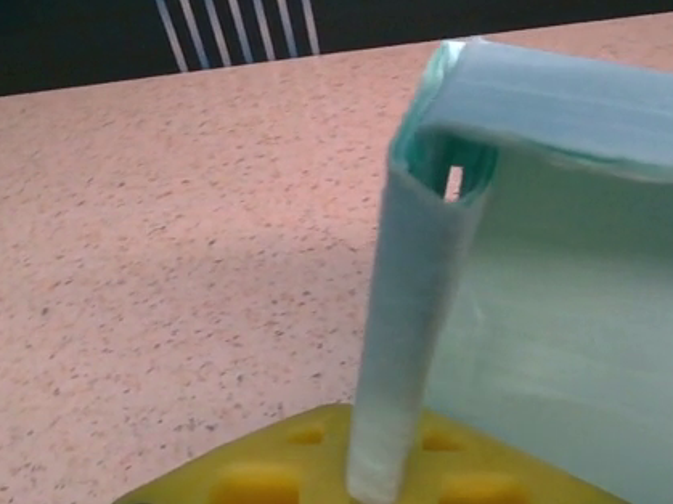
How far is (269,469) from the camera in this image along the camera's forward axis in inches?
2.89

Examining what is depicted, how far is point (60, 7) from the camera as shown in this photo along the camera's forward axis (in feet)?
1.570

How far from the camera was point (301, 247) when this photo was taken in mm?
347

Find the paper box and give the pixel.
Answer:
(652, 312)

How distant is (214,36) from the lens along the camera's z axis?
490mm

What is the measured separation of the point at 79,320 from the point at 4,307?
0.168 feet

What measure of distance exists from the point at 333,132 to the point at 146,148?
13.3 centimetres

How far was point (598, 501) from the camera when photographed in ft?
0.215

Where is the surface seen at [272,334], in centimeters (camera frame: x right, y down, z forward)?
(-3.1, 4.0, 30.9)

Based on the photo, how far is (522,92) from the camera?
6.1cm

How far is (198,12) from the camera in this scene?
18.76 inches

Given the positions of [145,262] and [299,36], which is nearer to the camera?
[145,262]

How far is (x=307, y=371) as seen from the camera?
0.291 metres

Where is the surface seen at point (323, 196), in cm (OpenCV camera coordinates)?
(-0.7, -3.3, 37.5)

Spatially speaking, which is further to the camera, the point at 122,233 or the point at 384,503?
the point at 122,233

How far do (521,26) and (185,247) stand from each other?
310 mm

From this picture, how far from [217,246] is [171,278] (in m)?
0.031

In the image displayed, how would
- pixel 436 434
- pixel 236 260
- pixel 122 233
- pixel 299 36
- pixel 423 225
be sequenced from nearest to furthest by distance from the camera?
pixel 423 225 < pixel 436 434 < pixel 236 260 < pixel 122 233 < pixel 299 36
